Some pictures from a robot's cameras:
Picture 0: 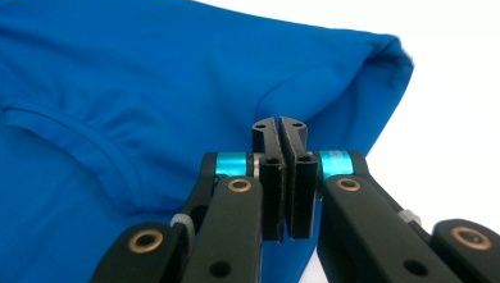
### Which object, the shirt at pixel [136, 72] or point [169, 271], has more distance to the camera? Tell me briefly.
Farther: the shirt at pixel [136, 72]

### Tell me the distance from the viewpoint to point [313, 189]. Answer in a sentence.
The depth is 3.5 inches.

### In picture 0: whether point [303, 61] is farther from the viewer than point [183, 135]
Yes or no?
Yes

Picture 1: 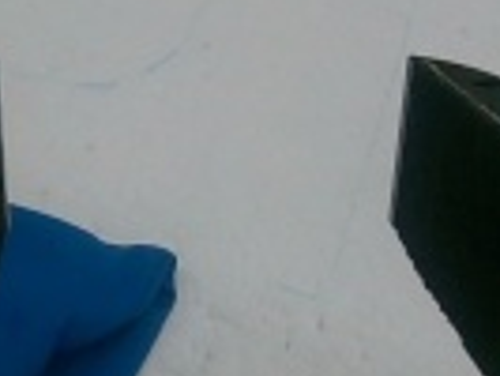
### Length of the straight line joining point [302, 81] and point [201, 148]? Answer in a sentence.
It's about 1.8 inches.

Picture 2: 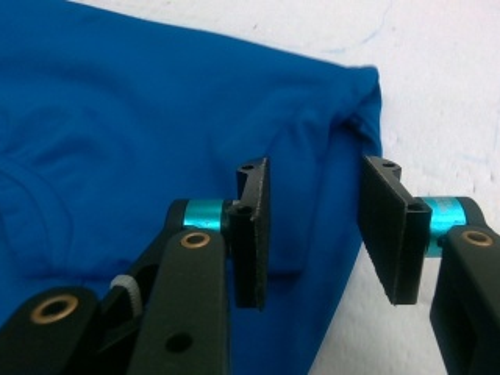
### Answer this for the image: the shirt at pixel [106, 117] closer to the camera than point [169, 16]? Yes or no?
Yes

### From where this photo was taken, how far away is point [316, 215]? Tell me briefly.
Looks like 5.0 inches.

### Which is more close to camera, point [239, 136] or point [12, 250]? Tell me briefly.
Point [12, 250], it seems.

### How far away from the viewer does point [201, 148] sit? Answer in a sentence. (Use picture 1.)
Its depth is about 9.9 inches.

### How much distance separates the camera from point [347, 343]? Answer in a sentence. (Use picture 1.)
It's roughly 8.2 inches from the lens.

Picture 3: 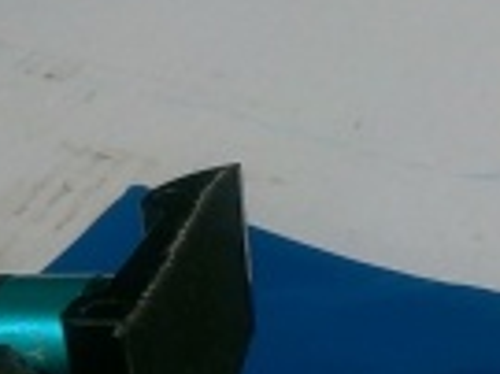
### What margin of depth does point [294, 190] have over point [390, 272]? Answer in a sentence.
I'd say 1.8 inches.

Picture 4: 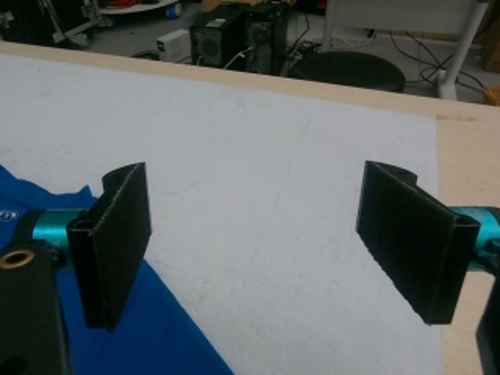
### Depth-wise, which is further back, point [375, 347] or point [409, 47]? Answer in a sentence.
Point [409, 47] is more distant.

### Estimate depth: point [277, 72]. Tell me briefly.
Approximately 72.2 inches.

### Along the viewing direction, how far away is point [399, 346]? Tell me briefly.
Depth: 8.0 inches.

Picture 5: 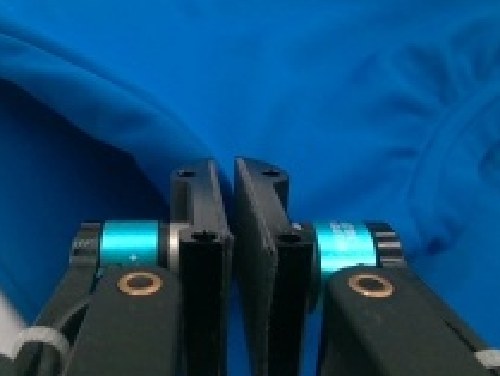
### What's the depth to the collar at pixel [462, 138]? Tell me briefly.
Depth: 9.0 inches.

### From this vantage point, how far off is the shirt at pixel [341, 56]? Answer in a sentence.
It's 9.0 inches away.

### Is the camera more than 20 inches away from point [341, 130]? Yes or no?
No

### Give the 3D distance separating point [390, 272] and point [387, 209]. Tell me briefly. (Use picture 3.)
Straight line: 1.3 inches.

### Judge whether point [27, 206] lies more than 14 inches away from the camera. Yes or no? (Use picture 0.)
No

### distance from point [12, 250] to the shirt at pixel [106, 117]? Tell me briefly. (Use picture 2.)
Roughly 3.1 inches.

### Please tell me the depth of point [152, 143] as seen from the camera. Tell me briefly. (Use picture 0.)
About 6.7 inches from the camera.

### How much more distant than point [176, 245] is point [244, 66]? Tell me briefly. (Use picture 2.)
Estimated 4.6 inches.

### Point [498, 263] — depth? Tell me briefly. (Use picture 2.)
2.3 inches or so.

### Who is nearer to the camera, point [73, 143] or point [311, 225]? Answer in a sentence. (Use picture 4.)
Point [311, 225] is closer.

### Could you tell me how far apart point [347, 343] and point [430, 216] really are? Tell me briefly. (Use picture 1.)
Best guess: 4.2 inches.

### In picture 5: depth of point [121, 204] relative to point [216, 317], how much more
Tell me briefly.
Just about 2.8 inches.

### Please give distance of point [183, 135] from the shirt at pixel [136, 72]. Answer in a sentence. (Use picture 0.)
They're about 2.9 inches apart.

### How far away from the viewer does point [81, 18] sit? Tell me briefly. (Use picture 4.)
Around 80.9 inches.

